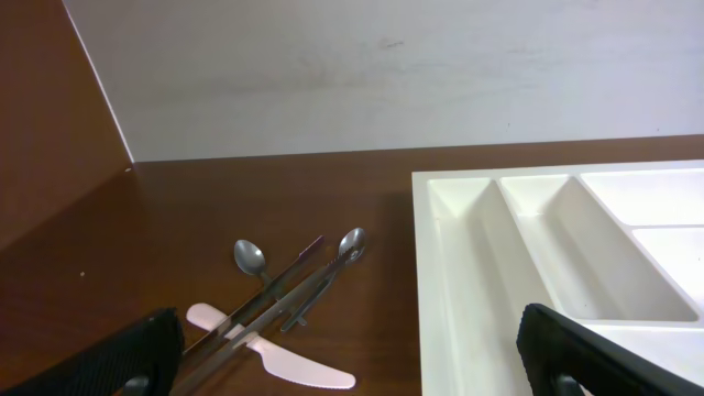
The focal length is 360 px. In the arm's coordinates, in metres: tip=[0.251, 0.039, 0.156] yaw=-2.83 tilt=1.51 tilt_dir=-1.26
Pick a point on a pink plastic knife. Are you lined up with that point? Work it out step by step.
Pink plastic knife: at (288, 367)
Spot straight below the gripper: below the image
Gap right in the image ≈ -0.065 m
Gap up in the image ≈ 0.105 m
Image right, in the arm's axes = (cos(yaw), sin(yaw)) = (cos(-2.83), sin(-2.83)) = (-0.952, -0.307)
Image up, in the arm's axes = (-sin(yaw), cos(yaw)) = (0.307, -0.952)
Move = gap right × image right + gap up × image up = -0.065 × (-0.952, -0.307) + 0.105 × (0.307, -0.952) = (0.094, -0.080) m
Goal = tip + move = (0.251, 0.039) + (0.094, -0.080) = (0.345, -0.041) m
Distance to move = √(0.094² + (-0.080)²) = 0.123 m
Lined up (within 0.02 m)? 0.123 ≥ 0.02, so no
